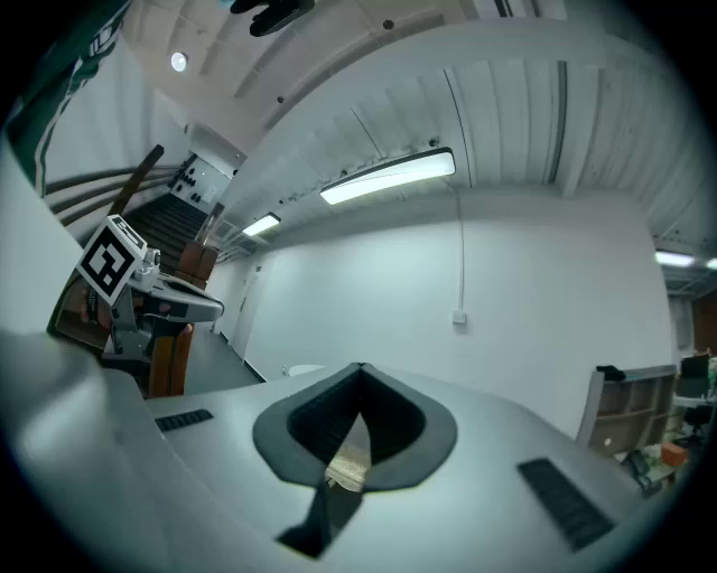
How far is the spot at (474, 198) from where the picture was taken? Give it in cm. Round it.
around 122cm
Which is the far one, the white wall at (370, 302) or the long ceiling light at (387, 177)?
the white wall
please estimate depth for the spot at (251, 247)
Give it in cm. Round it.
around 355cm
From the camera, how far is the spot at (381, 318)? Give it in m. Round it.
around 1.34m
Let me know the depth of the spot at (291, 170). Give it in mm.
around 1559mm
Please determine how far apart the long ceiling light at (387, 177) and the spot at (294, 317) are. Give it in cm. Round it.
around 175cm
